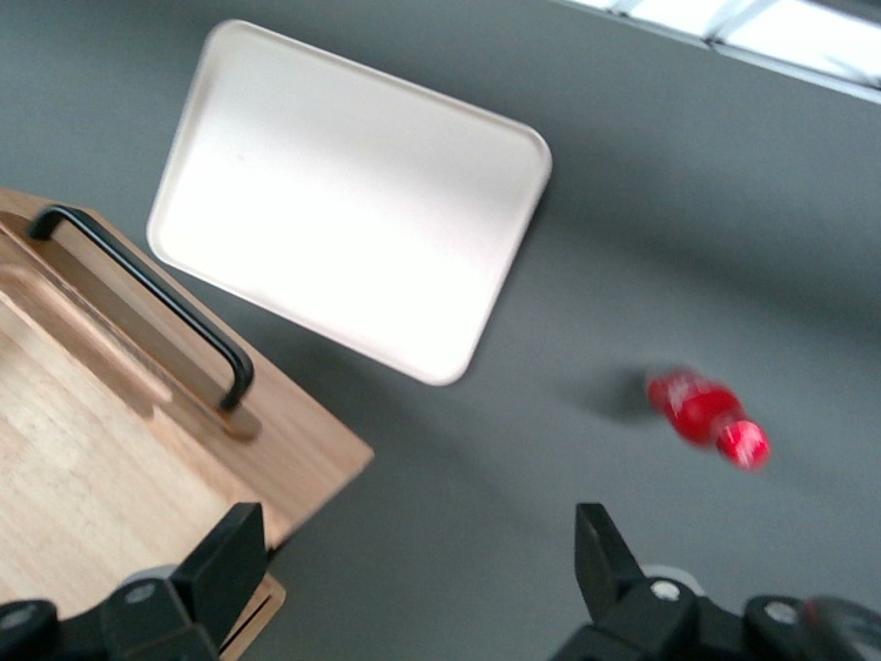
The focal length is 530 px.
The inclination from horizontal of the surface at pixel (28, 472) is 1 degree.
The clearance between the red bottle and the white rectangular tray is 0.166 m.
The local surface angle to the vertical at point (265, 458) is 2 degrees.
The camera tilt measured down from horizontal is 80 degrees.
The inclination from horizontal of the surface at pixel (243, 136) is 0 degrees.
